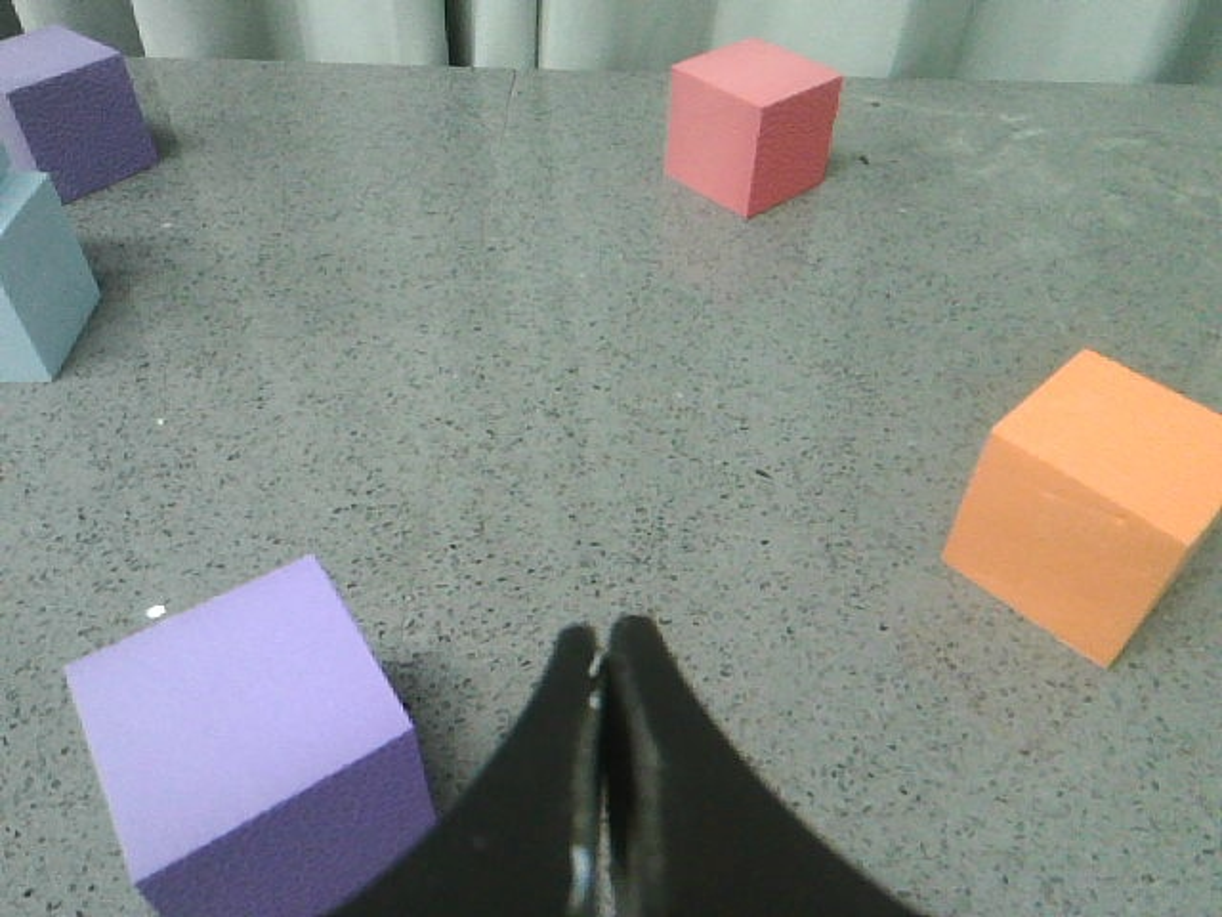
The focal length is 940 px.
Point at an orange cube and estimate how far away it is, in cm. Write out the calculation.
Pixel: (1091, 505)
Edge pixels: (1012, 609), (1163, 386)
Span in the image = √((1163 - 1012)² + (609 - 386)²) = 269 px
True span ≈ 8.4 cm
Distance from the camera = focal length · true span / span in the image = 940 · 8.4 / 269 = 29.4 cm
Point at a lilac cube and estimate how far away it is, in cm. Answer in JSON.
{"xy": [258, 736], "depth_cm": 20.9}
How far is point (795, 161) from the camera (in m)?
0.483
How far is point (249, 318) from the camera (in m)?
0.414
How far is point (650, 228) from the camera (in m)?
0.475
